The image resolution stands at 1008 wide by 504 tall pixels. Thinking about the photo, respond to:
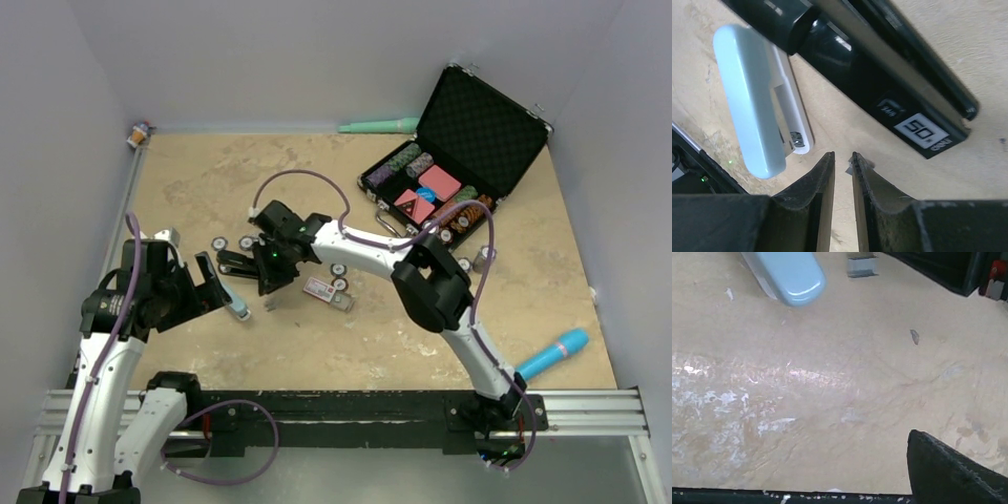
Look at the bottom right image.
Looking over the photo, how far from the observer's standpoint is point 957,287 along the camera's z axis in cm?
22.0

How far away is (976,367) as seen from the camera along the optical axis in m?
0.38

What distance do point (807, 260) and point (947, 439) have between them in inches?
9.10

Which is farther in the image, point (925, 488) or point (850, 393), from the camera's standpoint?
point (850, 393)

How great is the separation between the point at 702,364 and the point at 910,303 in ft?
0.52

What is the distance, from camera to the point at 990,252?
0.20 m

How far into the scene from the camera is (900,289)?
0.32 metres

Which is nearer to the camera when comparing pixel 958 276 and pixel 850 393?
pixel 958 276

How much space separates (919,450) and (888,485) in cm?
26.0

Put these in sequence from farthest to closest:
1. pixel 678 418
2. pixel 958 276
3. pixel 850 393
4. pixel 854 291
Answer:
pixel 850 393 > pixel 854 291 > pixel 678 418 > pixel 958 276

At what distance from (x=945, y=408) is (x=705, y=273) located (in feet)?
0.76

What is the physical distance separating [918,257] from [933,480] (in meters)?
0.15

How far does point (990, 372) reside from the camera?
15.26 inches

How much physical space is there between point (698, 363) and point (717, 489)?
10.1 centimetres

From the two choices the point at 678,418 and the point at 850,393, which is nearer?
the point at 678,418

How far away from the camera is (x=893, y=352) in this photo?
1.109ft

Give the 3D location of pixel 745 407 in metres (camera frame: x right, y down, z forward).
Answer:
(-0.068, 0.021, 0.303)

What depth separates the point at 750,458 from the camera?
319mm

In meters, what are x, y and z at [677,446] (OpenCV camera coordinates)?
(-0.112, 0.047, 0.291)

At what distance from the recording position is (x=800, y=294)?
234mm

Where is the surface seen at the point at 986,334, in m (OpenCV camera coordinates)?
(0.121, -0.037, 0.371)

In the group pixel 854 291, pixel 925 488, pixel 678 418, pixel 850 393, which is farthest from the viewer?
pixel 850 393

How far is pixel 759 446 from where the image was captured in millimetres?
319
